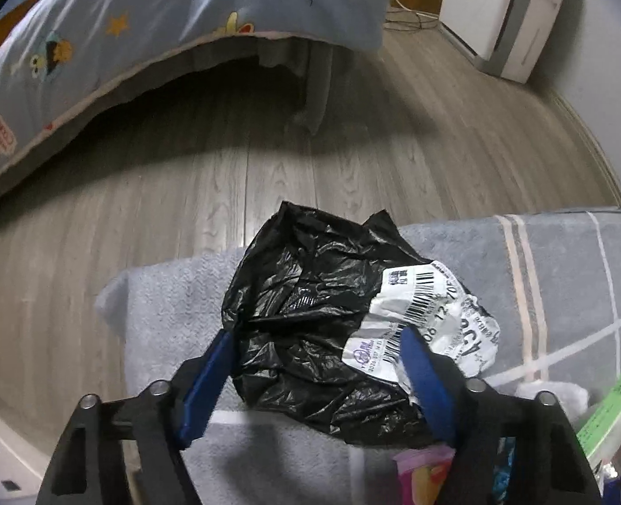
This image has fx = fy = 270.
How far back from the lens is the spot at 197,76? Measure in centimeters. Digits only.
62.8
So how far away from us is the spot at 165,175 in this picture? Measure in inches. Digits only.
19.1
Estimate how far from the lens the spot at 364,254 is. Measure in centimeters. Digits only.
11.9
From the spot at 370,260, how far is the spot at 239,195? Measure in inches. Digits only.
14.9
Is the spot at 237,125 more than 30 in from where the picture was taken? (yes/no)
No
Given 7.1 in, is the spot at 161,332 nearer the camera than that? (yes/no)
Yes
